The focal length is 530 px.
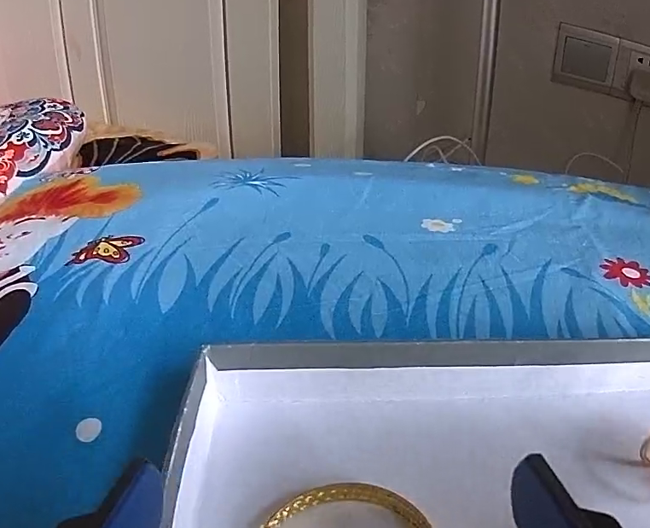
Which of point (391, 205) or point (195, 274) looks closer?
point (195, 274)

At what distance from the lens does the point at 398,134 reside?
30.43 inches

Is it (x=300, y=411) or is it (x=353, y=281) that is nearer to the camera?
(x=300, y=411)

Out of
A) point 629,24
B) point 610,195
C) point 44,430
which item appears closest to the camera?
point 44,430

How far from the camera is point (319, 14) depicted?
0.647m

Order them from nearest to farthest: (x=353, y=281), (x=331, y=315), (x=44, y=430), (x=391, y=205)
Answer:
1. (x=44, y=430)
2. (x=331, y=315)
3. (x=353, y=281)
4. (x=391, y=205)

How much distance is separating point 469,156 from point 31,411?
1.987 ft

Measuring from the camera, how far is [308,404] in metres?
0.201

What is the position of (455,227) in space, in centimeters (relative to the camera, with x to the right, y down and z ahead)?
(8.5, -2.5, 33.7)

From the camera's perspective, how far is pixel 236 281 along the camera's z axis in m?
0.290

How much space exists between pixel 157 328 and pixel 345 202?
0.159m

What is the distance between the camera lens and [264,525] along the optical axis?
15.8 centimetres

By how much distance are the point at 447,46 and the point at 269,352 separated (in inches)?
24.45

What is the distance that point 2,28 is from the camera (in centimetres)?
80.3

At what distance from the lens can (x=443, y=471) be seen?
7.06 inches

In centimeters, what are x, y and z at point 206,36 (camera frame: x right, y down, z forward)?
(-17.6, -34.5, 72.5)

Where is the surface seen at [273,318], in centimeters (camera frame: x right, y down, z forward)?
(-2.6, 2.7, 26.5)

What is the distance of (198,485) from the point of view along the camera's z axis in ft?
0.546

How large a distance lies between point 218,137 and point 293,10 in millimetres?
237

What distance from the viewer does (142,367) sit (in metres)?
0.233

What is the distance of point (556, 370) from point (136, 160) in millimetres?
624

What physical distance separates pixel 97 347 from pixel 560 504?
225mm
